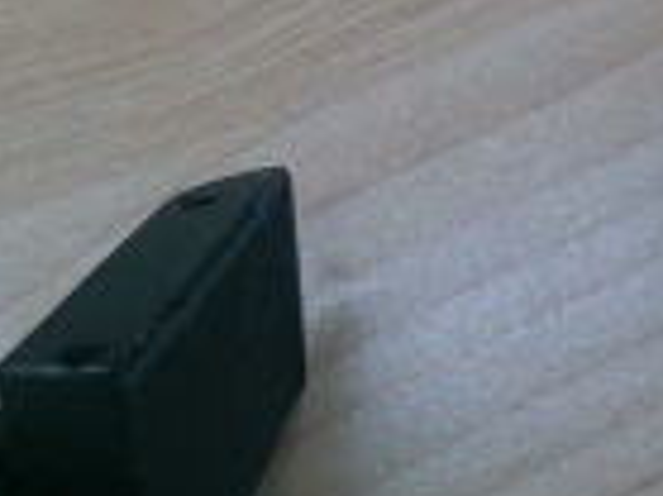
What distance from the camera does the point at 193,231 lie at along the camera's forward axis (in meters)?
0.09

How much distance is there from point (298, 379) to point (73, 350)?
0.04 meters

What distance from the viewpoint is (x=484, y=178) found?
11.6 cm

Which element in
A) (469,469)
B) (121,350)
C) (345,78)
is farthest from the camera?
(345,78)

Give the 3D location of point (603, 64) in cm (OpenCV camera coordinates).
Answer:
(3.2, -2.2, 12.0)

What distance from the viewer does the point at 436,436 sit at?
105 mm

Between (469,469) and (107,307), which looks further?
(469,469)

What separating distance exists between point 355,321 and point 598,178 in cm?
3.1

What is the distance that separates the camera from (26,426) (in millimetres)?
72

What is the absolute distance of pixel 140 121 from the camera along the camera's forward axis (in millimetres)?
128

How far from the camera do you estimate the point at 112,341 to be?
0.240ft

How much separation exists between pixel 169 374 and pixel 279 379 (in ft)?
0.08

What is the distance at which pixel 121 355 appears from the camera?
0.07 metres

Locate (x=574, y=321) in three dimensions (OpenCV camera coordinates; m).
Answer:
(0.026, 0.008, 0.107)

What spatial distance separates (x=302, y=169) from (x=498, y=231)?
0.078 ft

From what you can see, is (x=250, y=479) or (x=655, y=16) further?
(x=655, y=16)

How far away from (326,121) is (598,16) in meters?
0.04

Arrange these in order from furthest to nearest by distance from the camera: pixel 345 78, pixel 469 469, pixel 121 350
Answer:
pixel 345 78 > pixel 469 469 > pixel 121 350

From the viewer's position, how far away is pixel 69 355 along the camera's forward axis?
0.07 metres

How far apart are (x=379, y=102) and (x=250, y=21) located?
21 mm

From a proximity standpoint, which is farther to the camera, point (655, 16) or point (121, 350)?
point (655, 16)

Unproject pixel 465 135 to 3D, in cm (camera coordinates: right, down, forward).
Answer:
(1.6, -1.3, 11.9)

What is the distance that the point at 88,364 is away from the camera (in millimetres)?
72
